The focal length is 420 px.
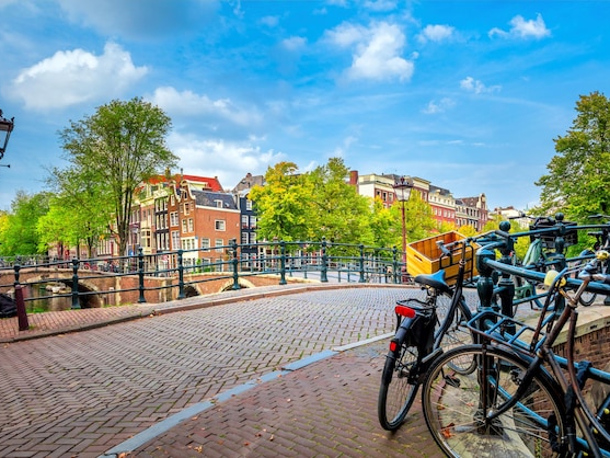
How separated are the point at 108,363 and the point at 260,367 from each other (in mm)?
2090

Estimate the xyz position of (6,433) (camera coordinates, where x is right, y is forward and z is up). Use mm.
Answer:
(-2455, 3484, -1678)

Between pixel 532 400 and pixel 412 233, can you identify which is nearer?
pixel 532 400

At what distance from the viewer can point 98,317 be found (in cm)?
825

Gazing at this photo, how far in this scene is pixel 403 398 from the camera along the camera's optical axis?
110 inches

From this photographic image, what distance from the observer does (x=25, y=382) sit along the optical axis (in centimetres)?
479

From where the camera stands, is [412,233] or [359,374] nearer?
[359,374]

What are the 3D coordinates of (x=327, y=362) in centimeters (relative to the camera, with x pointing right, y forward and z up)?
(25, 461, -146)

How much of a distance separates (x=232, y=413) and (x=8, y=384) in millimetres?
3118

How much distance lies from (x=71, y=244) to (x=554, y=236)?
1589 inches

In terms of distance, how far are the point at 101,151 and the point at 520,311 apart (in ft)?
100

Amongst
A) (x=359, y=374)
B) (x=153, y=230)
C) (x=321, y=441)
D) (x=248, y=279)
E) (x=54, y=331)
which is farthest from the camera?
(x=153, y=230)

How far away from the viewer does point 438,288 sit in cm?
275

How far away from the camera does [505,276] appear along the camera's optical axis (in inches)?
144

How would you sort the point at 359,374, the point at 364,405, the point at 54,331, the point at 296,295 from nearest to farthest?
1. the point at 364,405
2. the point at 359,374
3. the point at 54,331
4. the point at 296,295

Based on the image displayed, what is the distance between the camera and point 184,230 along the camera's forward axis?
45.3 m

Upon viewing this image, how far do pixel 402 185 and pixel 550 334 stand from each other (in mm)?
14024

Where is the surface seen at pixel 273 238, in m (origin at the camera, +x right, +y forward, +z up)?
(-2.19, 29.12, -0.65)

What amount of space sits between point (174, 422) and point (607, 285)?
3067mm

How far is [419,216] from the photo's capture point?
3943cm

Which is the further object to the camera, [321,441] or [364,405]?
[364,405]

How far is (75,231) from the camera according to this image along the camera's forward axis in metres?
32.8

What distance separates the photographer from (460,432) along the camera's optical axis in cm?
232
